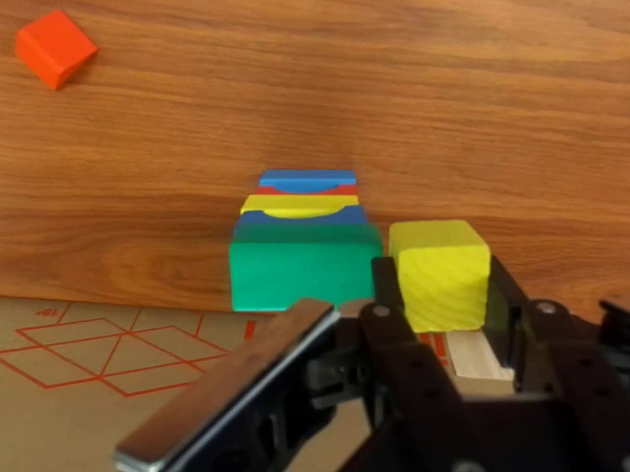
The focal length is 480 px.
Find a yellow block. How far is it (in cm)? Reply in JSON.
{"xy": [440, 250], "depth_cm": 15.5}
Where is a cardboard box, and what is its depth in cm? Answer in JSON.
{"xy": [63, 369], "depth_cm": 32.0}
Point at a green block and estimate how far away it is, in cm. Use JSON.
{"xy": [294, 263], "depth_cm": 18.9}
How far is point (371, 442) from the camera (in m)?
0.087
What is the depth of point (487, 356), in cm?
36.8
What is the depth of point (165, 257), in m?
0.344
